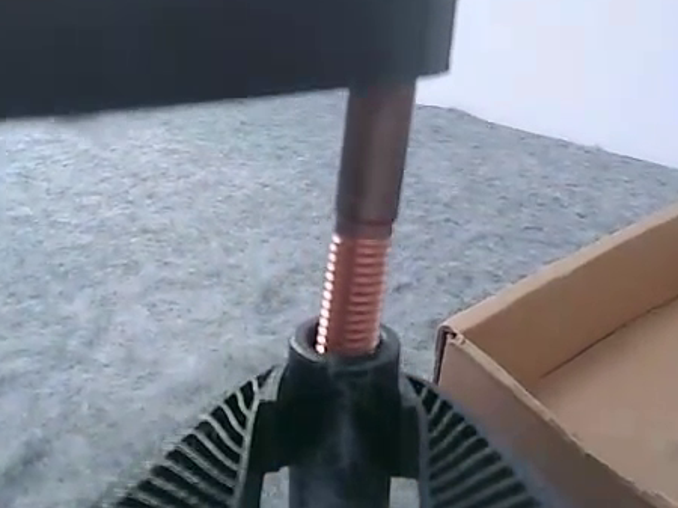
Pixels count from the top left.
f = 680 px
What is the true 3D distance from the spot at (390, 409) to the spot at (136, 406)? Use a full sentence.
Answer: The vector from the spot at (390, 409) to the spot at (136, 406) has a length of 13.3 centimetres.
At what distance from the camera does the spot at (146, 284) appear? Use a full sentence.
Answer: The distance from the camera to the spot at (146, 284) is 28.5 centimetres.
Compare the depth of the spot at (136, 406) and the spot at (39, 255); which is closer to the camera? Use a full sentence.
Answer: When the spot at (136, 406) and the spot at (39, 255) are compared by distance to the camera, the closer is the spot at (136, 406).
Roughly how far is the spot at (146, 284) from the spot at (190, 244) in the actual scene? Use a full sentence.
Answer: Taking depth into account, the spot at (146, 284) and the spot at (190, 244) are 3.5 centimetres apart.
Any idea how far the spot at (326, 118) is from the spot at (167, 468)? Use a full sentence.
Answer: The real-world distance between the spot at (326, 118) and the spot at (167, 468) is approximately 39.1 centimetres.
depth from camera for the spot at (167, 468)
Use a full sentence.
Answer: The distance from the camera to the spot at (167, 468) is 9.5 centimetres.
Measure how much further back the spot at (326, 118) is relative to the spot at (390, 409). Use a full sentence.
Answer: Subtracting the depth of the spot at (390, 409) from that of the spot at (326, 118) gives 35.2 centimetres.
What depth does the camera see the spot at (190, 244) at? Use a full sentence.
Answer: As far as I can tell, the spot at (190, 244) is 31.4 centimetres from the camera.
